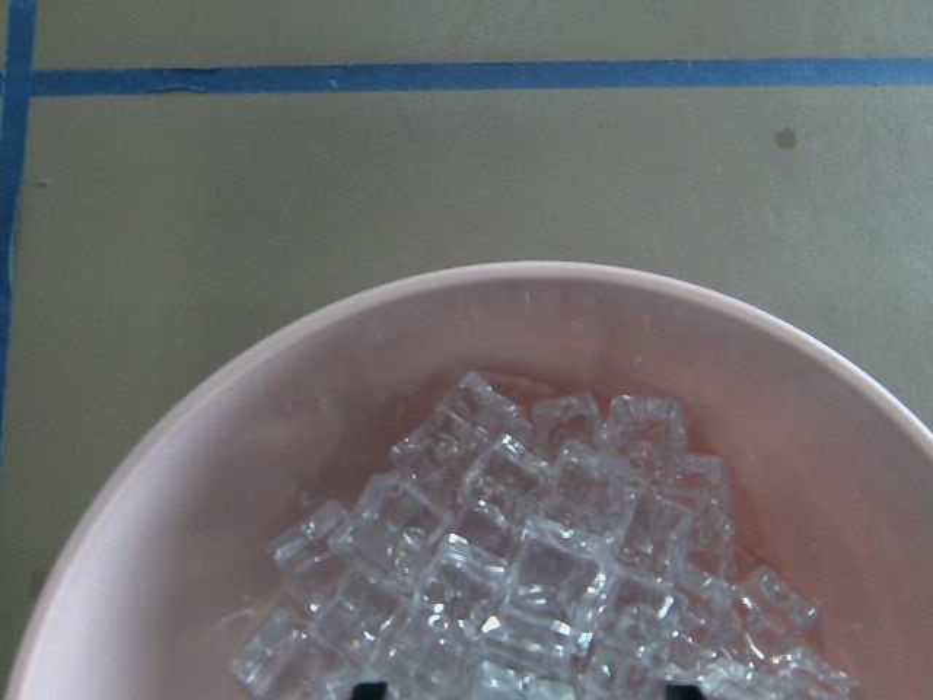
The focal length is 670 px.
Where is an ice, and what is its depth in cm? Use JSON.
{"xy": [561, 419], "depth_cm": 18.9}
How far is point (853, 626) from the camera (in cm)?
17.1
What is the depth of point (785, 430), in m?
0.155
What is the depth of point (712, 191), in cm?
24.1
